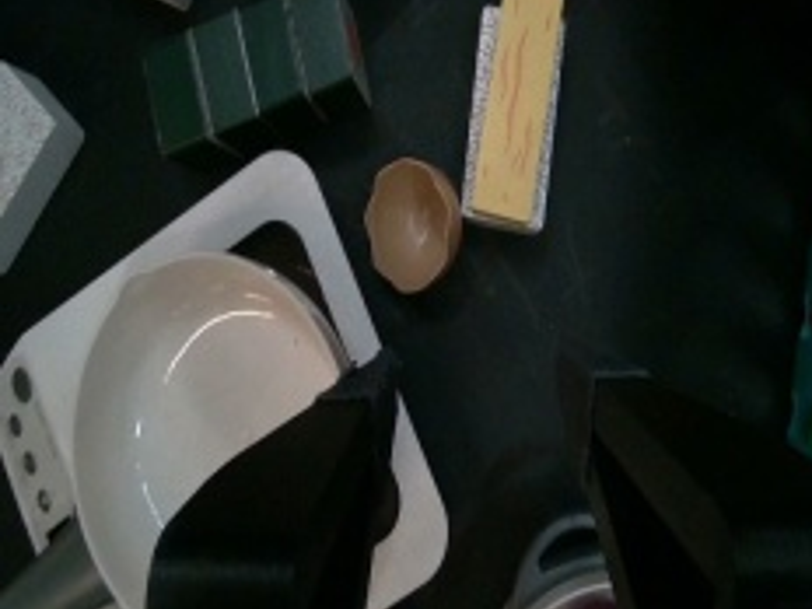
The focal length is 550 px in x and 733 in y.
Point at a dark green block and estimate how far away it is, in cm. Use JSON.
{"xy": [253, 61], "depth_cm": 23.3}
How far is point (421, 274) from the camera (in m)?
0.242
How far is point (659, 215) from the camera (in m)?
0.259
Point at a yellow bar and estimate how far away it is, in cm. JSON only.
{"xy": [516, 103], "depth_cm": 23.2}
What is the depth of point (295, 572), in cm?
7.3
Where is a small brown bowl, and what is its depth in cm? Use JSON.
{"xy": [414, 218], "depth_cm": 24.6}
